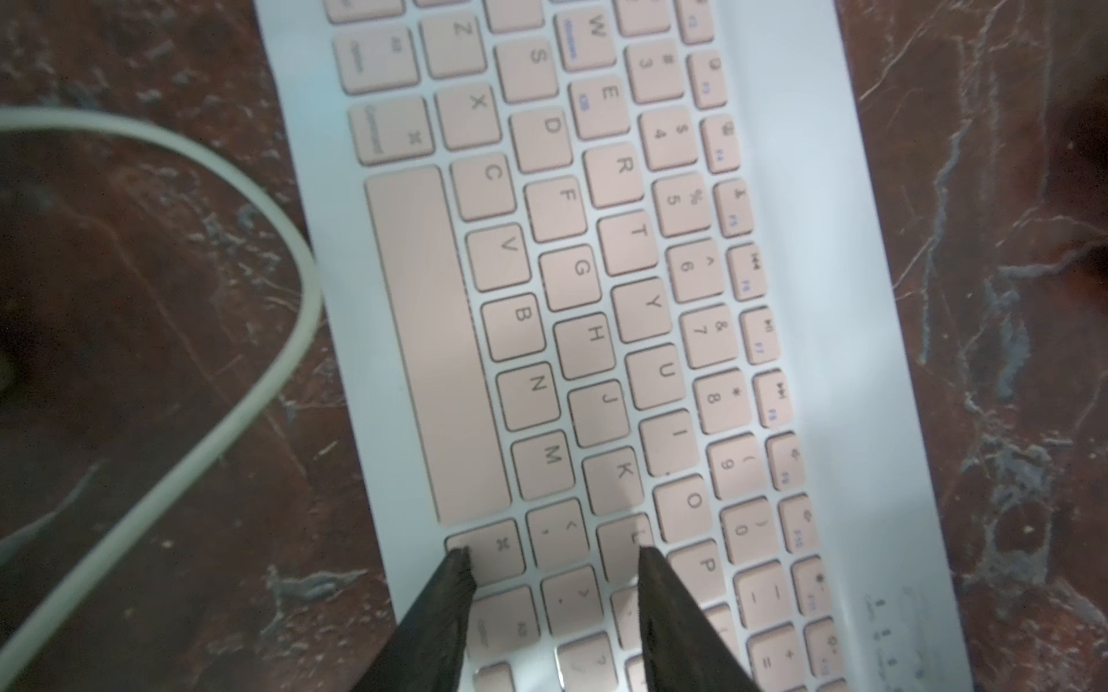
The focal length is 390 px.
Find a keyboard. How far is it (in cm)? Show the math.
Position in the image: (582, 179)
Edge pixels: (347, 398), (890, 288)
Span in the image = sqrt((890 - 347)**2 + (398 - 288)**2) = 554 px
Actual span ~ 15.7 cm
Distance from the camera = focal length * actual span / span in the image = 390 * 15.7 / 554 = 11.1 cm
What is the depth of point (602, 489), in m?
0.103
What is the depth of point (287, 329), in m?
0.097
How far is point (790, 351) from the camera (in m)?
0.111
